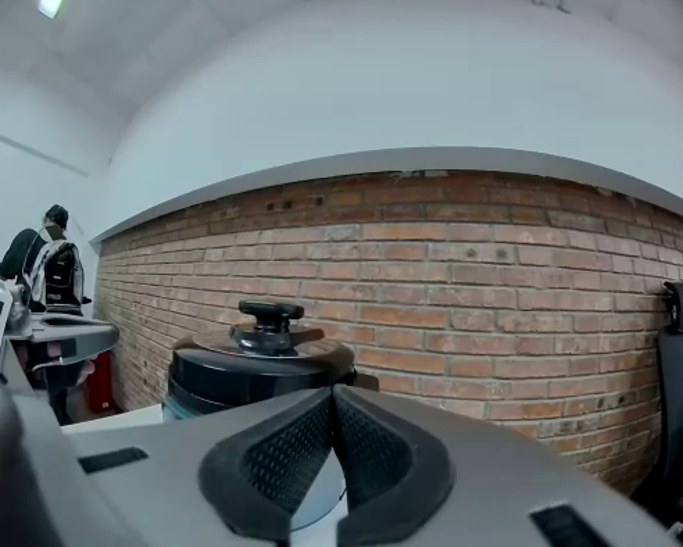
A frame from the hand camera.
<question>Is the separation between the point at [449, 364] and the camera under 990mm?</question>
<answer>yes</answer>
<question>What's the distance from my viewpoint to the cooker seen at [254, 363]?</question>
<answer>184mm from the camera.</answer>
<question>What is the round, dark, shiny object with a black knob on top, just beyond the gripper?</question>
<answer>It looks like a cooking pot or cooker with a lid.</answer>
<question>how far away is the point at [449, 364] from the cooker seen at [254, 363]</question>
<answer>It's about 478mm.</answer>
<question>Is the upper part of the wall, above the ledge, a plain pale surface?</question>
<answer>Yes, the wall above the ledge is plain and pale.</answer>
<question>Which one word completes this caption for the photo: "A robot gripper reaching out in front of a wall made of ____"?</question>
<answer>Bricks</answer>
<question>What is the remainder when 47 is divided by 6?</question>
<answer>It is 5</answer>
